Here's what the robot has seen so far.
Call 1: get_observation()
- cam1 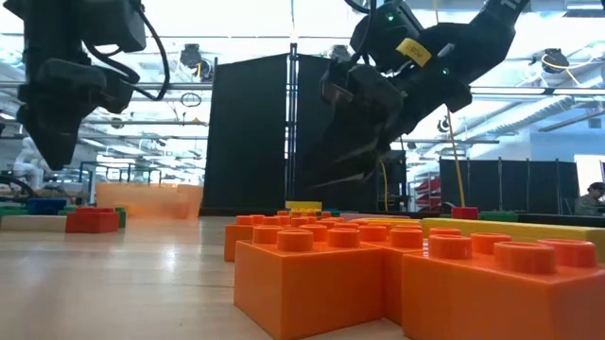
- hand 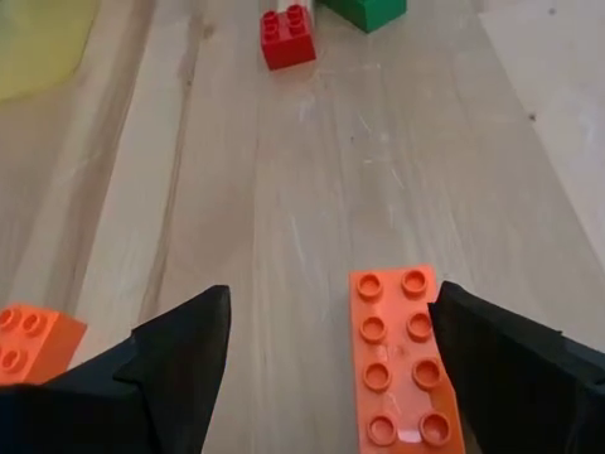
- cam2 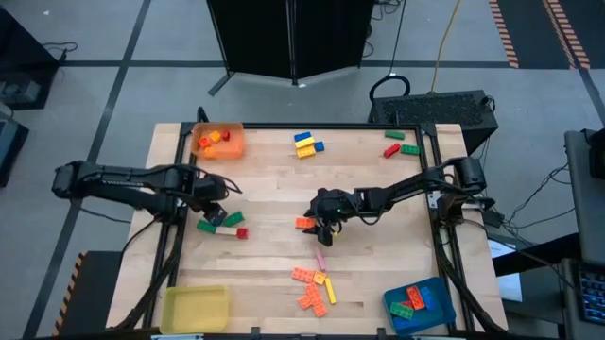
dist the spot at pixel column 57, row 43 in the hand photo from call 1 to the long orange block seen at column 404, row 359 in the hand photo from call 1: 13.1in.
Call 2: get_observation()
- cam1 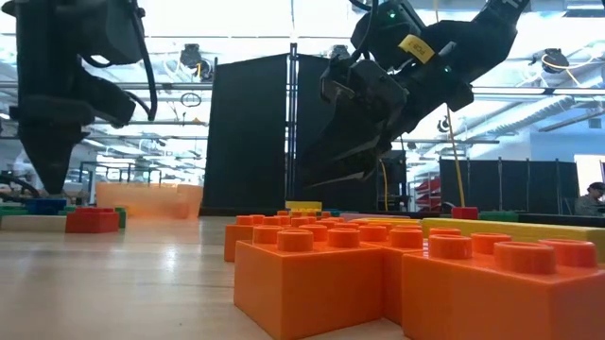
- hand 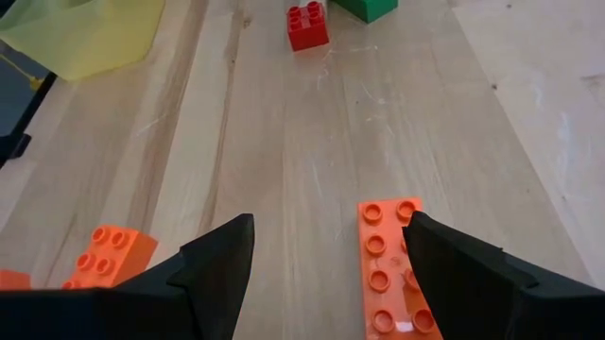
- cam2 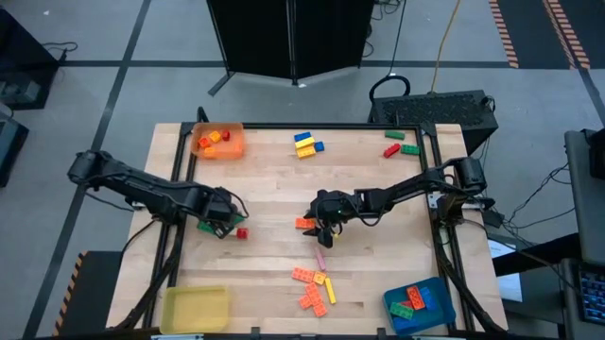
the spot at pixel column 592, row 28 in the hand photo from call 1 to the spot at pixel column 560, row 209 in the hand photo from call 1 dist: 4.8in.
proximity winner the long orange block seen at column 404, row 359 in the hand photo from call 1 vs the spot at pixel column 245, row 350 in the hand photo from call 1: The long orange block seen at column 404, row 359 in the hand photo from call 1.
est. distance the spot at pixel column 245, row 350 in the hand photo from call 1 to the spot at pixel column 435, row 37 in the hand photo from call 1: 8.3in.
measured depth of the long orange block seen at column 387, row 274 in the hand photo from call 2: 5.2in.
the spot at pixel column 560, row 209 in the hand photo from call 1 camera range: 6.7in.
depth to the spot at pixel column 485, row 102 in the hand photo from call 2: 7.5in.
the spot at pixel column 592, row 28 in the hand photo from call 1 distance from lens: 8.7in.
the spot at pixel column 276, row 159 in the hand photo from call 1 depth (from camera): 8.8in.
